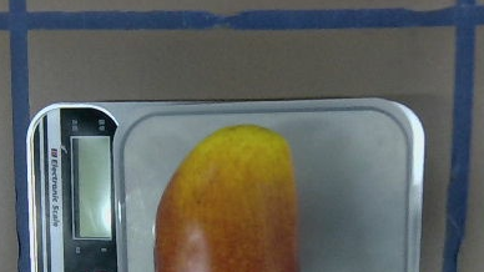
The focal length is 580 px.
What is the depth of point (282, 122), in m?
0.284
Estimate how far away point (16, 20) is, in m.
0.325
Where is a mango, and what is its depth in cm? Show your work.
Position in the image: (227, 265)
Opposite edges: (155, 268), (299, 263)
Span in pixels = sqrt((299 - 155)**2 + (268 - 263)**2) = 144 px
Real span ~ 6.0 cm
Distance = focal length * real span / span in pixels = 580 * 6.0 / 144 = 24.2 cm
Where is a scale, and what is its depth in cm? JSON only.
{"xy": [102, 159], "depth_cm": 30.9}
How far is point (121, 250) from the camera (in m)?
0.298
